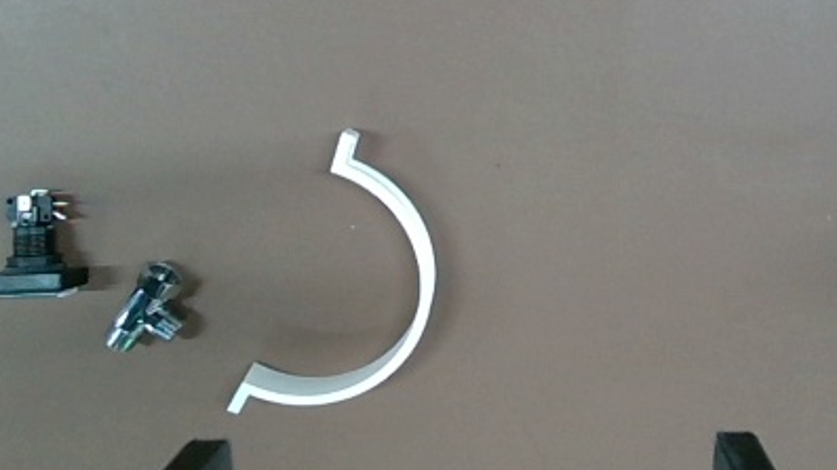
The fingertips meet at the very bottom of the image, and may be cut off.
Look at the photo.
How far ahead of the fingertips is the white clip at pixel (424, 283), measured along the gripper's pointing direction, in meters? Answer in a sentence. In the gripper's forward direction, the gap from the tips to the white clip at pixel (424, 283) measures 0.352 m.
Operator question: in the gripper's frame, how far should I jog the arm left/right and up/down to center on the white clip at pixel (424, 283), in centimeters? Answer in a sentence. The in-plane displacement from the gripper axis to the white clip at pixel (424, 283) amounts to 5.7 cm left and 5.6 cm down.
